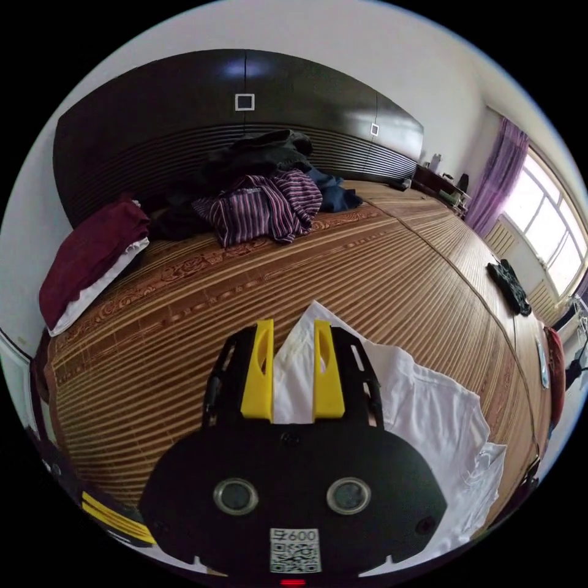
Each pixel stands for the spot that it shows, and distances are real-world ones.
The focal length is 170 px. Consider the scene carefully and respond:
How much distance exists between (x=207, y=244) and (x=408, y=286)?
0.51m

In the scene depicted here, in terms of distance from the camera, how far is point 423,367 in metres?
0.26

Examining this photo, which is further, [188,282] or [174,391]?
[188,282]

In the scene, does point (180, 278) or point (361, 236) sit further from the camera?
point (361, 236)

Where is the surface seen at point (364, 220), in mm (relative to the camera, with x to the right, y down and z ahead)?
(246, -271, 513)

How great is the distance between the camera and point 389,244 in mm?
456

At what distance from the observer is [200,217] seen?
0.41 meters

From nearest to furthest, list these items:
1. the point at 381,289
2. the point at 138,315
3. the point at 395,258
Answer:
the point at 138,315, the point at 381,289, the point at 395,258

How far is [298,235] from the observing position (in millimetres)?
418

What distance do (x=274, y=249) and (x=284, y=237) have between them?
4.4cm

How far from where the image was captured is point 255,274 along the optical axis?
337 mm

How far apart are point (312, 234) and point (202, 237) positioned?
28.8 cm

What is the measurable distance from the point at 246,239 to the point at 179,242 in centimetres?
19.4

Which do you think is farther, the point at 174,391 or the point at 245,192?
the point at 245,192

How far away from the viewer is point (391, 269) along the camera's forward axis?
0.40 metres

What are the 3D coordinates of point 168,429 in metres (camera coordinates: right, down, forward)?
(-0.175, 0.183, 0.167)

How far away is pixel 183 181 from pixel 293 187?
42.4 cm

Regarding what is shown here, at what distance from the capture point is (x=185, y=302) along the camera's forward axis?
285 millimetres

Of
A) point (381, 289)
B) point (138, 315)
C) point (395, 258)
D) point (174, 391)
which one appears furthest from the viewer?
point (395, 258)

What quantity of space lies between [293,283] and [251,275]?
0.09m

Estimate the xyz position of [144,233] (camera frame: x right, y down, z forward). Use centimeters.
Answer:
(-31.1, -14.4, 27.0)

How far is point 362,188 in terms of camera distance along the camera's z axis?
0.80m

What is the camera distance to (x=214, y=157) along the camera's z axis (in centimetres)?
39.9
